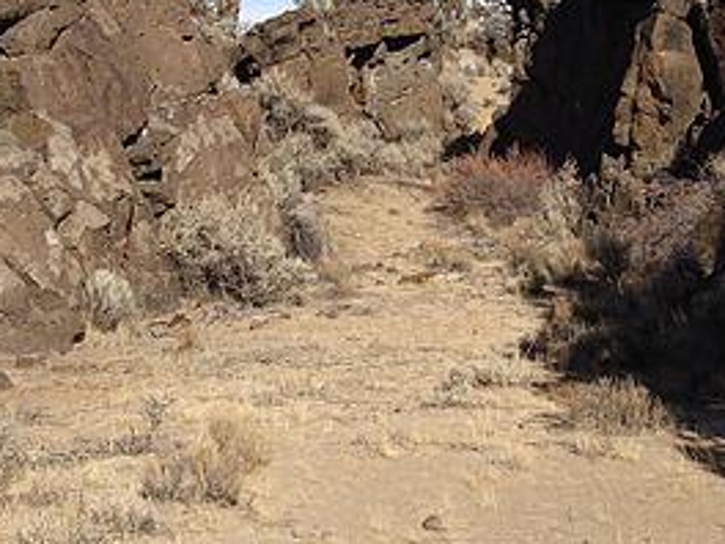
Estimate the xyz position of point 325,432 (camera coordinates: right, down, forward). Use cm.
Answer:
(-34, 148, 1279)

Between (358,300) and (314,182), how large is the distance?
10301mm

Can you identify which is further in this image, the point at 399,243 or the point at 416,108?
the point at 416,108

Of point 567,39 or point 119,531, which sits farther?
point 567,39

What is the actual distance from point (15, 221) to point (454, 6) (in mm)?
46214

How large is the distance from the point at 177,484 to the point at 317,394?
4251 millimetres

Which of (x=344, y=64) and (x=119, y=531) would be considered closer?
(x=119, y=531)

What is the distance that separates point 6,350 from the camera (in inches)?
659

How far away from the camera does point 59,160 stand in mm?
19662

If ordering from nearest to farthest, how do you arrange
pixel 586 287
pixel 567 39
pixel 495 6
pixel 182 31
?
pixel 586 287
pixel 182 31
pixel 567 39
pixel 495 6

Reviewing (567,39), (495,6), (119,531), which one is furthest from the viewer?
(495,6)

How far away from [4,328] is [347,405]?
515 centimetres

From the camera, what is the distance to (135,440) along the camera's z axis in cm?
1227

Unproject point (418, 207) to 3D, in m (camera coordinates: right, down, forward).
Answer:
(1.26, -1.45, 31.45)

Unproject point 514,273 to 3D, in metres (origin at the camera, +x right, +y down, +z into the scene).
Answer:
(2.52, 0.02, 23.12)

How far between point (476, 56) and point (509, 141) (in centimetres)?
1757

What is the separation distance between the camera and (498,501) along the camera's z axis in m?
10.4

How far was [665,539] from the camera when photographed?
9264 mm

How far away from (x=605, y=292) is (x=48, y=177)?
8.00 metres

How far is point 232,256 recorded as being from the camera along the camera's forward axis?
21240 millimetres

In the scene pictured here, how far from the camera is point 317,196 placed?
99.4 ft

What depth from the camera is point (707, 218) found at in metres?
19.6

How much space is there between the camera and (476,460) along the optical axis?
1161 cm
